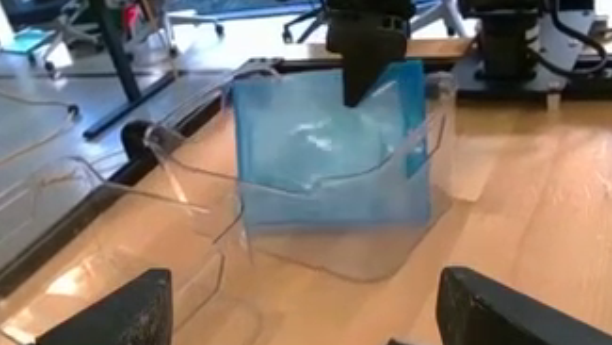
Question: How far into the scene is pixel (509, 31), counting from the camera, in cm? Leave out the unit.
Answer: 66.7

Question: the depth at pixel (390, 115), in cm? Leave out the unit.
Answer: 50.7

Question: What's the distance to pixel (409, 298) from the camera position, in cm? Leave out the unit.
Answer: 46.6

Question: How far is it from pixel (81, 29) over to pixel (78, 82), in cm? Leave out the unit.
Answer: 82.0

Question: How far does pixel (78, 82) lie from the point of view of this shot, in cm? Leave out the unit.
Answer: 409.9

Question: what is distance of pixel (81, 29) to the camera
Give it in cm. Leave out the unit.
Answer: 470.5

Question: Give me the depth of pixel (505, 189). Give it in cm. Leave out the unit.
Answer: 55.8

